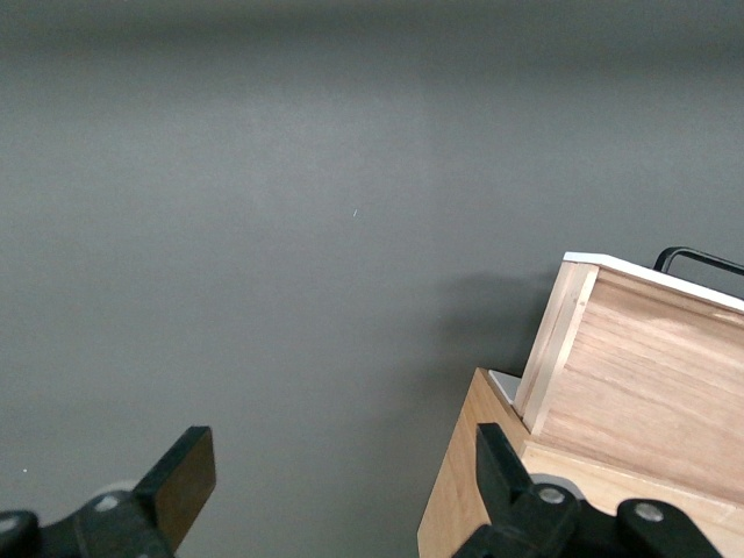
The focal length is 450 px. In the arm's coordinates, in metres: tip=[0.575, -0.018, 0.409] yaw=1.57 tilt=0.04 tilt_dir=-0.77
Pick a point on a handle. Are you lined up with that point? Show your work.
Handle: at (665, 258)
Where the gripper would land: (377, 294)
Error right in the picture ≈ 0.277 m
Error up in the picture ≈ 0.051 m
Picture right, in the arm's axes = (cos(yaw), sin(yaw)) = (cos(1.57), sin(1.57)) = (0.001, 1.000)
Picture up, in the arm's axes = (-sin(yaw), cos(yaw)) = (-1.000, 0.001)
Move = error right × picture right + error up × picture up = 0.277 × (0.001, 1.000) + 0.051 × (-1.000, 0.001) = (-0.051, 0.277) m
Target = tip + move = (0.575, -0.018) + (-0.051, 0.277) = (0.524, 0.259) m
Length of the move = √((-0.051)² + 0.277²) = 0.282 m
Lined up (within 0.02 m)? 0.282 ≥ 0.02, so no
